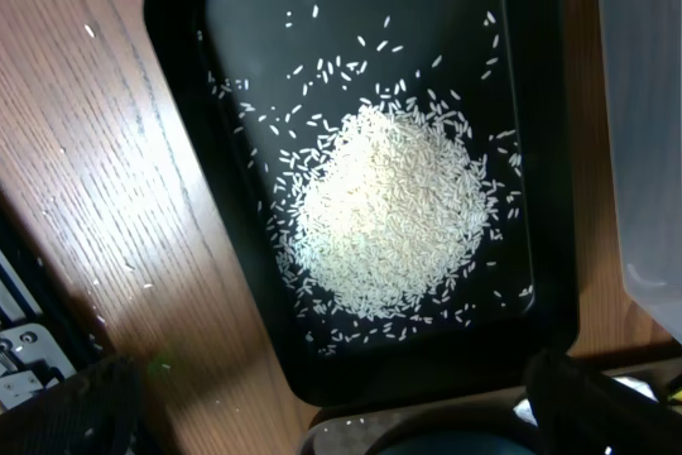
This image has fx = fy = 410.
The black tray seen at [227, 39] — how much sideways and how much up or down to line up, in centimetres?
Left: 5.6 centimetres, up: 6.6 centimetres
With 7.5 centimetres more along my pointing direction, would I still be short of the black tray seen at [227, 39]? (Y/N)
Y
